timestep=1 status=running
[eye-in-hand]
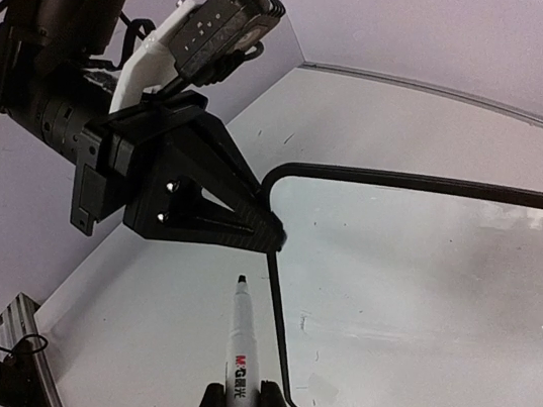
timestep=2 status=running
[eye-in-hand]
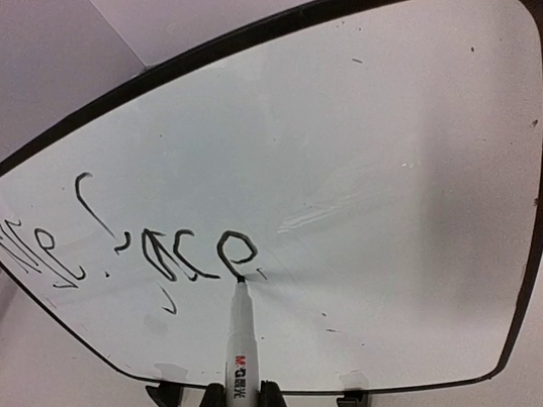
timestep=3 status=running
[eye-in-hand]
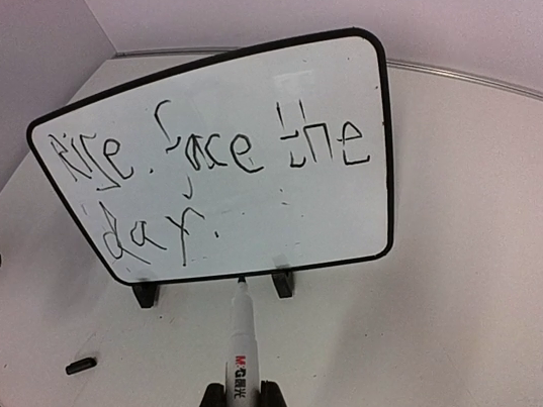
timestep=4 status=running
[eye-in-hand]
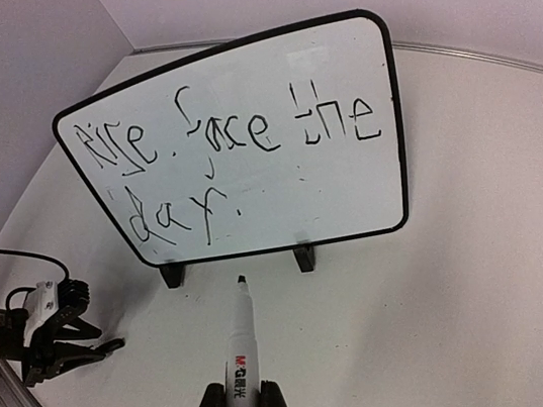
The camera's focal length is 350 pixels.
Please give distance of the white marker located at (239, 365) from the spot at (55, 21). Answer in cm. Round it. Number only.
85

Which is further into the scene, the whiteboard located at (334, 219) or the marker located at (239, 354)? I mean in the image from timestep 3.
whiteboard

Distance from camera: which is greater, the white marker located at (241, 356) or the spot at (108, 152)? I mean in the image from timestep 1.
spot at (108, 152)

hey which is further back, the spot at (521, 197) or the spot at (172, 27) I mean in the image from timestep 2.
spot at (172, 27)

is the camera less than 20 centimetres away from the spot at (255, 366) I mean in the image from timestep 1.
Yes.

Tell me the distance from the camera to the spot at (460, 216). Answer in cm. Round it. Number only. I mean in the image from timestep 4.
33

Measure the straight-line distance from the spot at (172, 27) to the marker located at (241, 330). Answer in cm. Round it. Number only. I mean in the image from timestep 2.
64

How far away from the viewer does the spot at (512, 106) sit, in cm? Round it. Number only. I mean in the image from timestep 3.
40

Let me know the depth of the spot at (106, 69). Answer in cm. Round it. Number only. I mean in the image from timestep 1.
20

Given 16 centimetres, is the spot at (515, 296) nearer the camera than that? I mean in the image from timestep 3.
No.

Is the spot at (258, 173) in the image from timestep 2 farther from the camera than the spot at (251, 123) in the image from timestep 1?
No.

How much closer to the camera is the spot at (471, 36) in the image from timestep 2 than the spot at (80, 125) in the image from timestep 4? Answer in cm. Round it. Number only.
20

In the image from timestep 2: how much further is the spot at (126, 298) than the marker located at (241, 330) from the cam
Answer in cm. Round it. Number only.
6

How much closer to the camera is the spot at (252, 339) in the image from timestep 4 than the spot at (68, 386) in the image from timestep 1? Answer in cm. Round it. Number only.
27

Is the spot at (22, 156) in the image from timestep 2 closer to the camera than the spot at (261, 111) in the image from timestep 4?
Yes.

